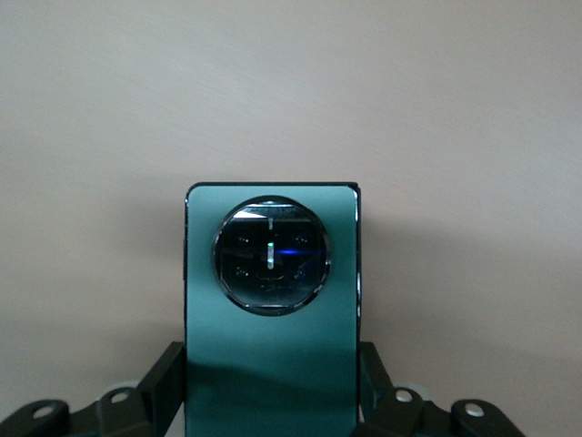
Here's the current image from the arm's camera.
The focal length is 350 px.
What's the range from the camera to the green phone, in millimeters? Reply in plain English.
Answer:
Somewhere near 130 millimetres.
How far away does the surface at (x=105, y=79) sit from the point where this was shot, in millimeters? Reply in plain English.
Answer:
It's about 184 millimetres away.
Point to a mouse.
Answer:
I don't see any mouse in this image.
